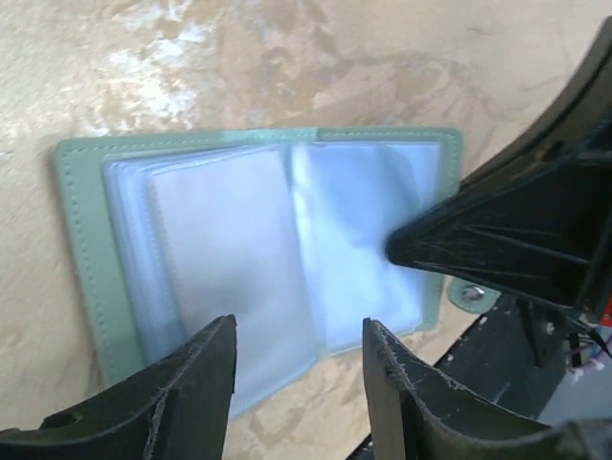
Prompt: How far does the camera sit from pixel (312, 303) (mm)? A rough figure will do. Number only.
Response: 192

Prompt: How far from the camera would you say pixel (52, 220) is (mm)? A rough figure will do. Number only.
Response: 145

Prompt: Guess how far pixel (72, 107) is from the lens. Give it in mm. A rough figure will do. Number only.
Response: 147

Prompt: Relative to the camera, is pixel (209, 36) farther off than pixel (431, 409)? (yes/no)
Response: yes

Prompt: Can you tell if pixel (7, 365) is closer to the camera than pixel (397, 203)? (yes/no)
Response: yes

Prompt: What's the straight distance from pixel (52, 220) over to pixel (431, 409) (mm)? A rough figure will do. Number only.
Response: 126

Prompt: Using depth, how far is pixel (397, 203) from pixel (72, 107) (mm)? A rough figure will do. Number only.
Response: 127

Prompt: Pixel (312, 303) and pixel (209, 36): distance (mm)? A rough figure will do. Number only.
Response: 111

